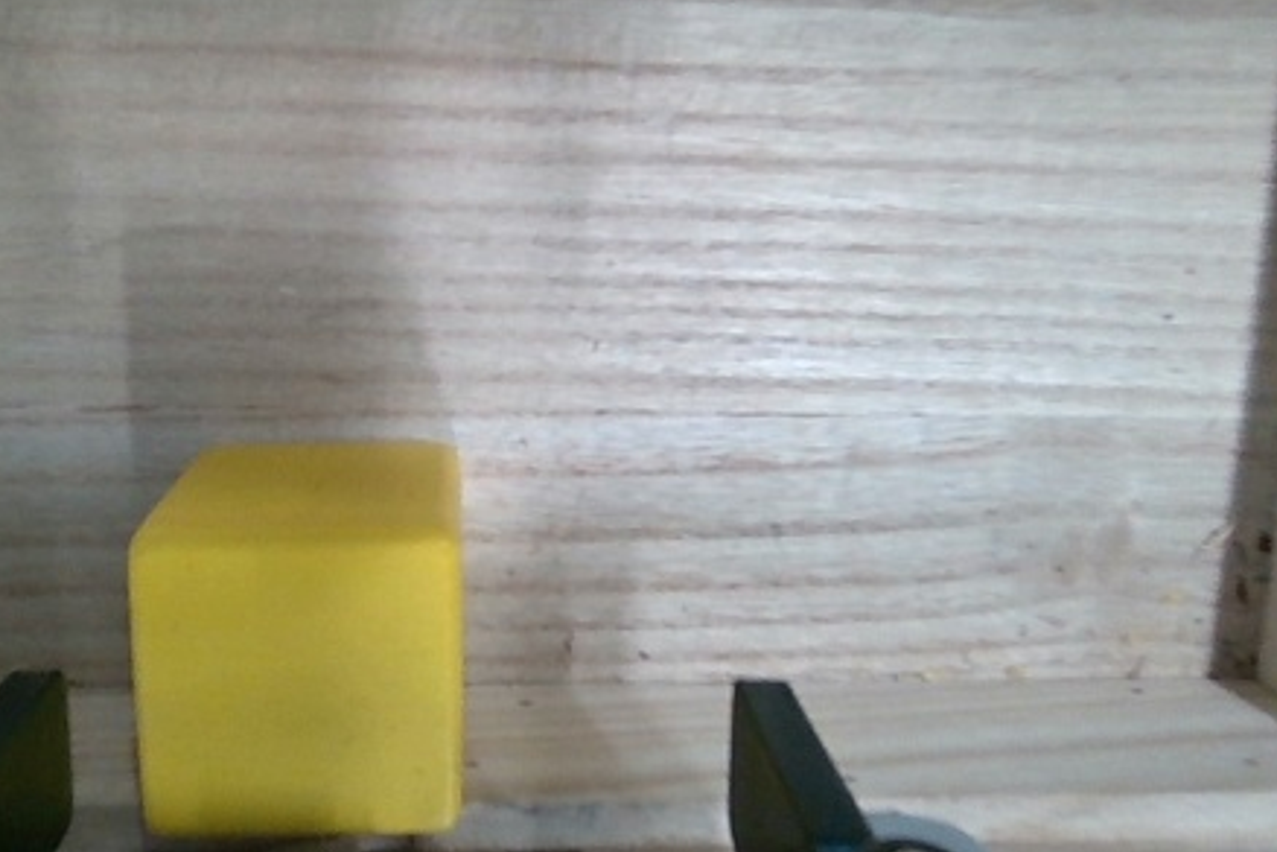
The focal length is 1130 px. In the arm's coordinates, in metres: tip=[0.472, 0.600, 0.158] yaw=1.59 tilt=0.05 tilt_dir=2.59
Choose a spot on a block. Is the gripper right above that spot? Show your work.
Block: pixel (298, 637)
Where the gripper would land: (411, 699)
Error right in the image ≈ -0.016 m
Error up in the image ≈ 0.009 m
Image right, in the arm's axes = (cos(yaw), sin(yaw)) = (cos(1.59), sin(1.59)) = (-0.019, 1.000)
Image up, in the arm's axes = (-sin(yaw), cos(yaw)) = (-1.000, -0.019)
Move = error right · image right + error up · image up = -0.016 · (-0.019, 1.000) + 0.009 · (-1.000, -0.019) = (-0.009, -0.016) m
Goal = tip + move = (0.472, 0.600) + (-0.009, -0.016) = (0.463, 0.584) m
Distance to move = √((-0.009)² + (-0.016)²) = 0.018 m
Lined up (within 0.02 m)? 0.018 < 0.02, so yes
